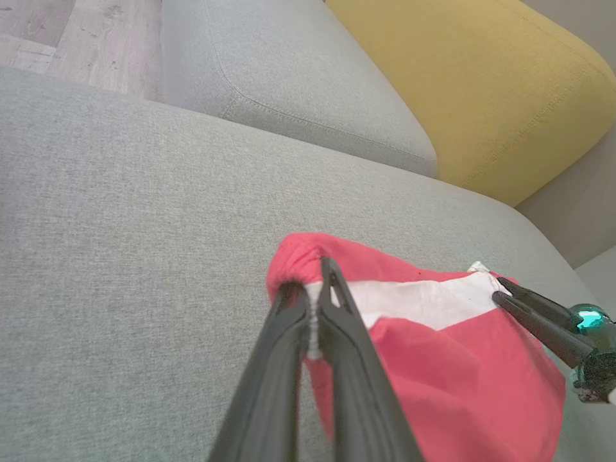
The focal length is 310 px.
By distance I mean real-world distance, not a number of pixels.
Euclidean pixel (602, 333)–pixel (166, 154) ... 16.3 inches
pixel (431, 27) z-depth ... 32.5 inches
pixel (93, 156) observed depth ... 9.2 inches
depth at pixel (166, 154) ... 10.7 inches
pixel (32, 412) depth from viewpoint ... 5.0 inches
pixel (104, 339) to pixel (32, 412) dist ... 1.6 inches
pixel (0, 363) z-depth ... 5.2 inches
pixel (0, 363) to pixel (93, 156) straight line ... 6.1 inches
